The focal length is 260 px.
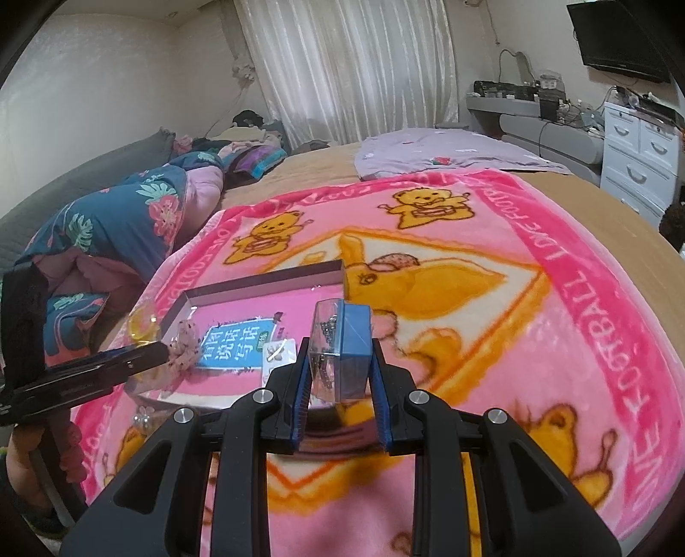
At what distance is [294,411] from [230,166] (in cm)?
144.2

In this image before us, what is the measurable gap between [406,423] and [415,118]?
2909mm

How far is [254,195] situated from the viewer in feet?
3.319

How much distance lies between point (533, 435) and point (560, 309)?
0.574 feet

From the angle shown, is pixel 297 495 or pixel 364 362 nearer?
pixel 364 362

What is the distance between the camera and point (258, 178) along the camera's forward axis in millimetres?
1238

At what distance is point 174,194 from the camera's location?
2.008 ft

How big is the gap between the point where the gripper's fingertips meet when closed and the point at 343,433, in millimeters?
118

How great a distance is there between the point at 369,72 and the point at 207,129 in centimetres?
176.8

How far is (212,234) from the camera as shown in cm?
67.3

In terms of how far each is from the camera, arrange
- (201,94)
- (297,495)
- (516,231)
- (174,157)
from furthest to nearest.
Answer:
1. (201,94)
2. (174,157)
3. (516,231)
4. (297,495)

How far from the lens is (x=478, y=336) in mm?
257

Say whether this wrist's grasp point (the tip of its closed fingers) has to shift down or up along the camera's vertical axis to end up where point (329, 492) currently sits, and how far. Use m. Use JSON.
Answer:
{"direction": "down", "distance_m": 0.135}

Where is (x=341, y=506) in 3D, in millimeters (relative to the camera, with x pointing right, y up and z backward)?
(1, -177, -151)

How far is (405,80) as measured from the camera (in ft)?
6.595

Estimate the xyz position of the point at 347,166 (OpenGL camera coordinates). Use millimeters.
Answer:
(31, 469, -1006)

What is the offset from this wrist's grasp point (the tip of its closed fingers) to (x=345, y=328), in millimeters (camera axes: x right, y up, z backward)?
(1, 17, 20)

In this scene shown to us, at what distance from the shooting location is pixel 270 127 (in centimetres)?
221.4

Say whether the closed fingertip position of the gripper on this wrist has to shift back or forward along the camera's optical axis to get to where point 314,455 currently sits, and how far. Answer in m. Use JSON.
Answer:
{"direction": "forward", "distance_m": 0.062}

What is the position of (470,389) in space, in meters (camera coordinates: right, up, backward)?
(0.124, -0.102, -0.212)

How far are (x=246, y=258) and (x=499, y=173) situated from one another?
710 millimetres

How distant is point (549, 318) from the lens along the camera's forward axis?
242 mm

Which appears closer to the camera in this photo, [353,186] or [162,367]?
[162,367]

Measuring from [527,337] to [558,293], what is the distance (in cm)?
10.1

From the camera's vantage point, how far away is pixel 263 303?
39.4 centimetres

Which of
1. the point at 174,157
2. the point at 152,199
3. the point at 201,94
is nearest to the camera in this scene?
the point at 152,199

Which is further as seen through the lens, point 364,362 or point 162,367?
point 162,367
